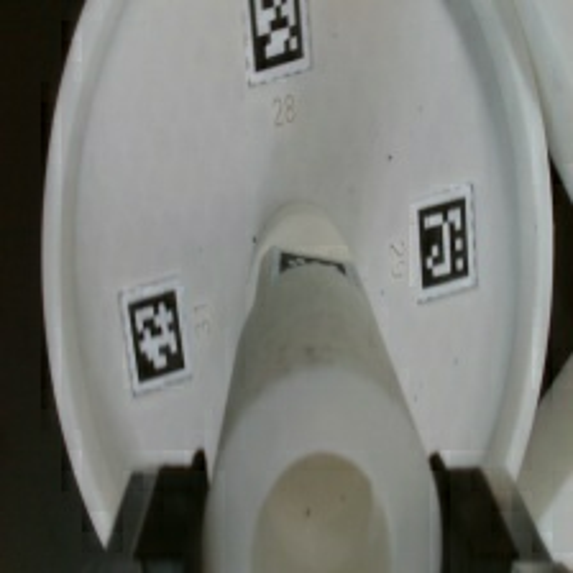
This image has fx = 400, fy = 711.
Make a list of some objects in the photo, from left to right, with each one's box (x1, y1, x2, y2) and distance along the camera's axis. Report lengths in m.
round white tray: [43, 0, 553, 542]; 0.164 m
white cylindrical object: [519, 358, 573, 568]; 0.165 m

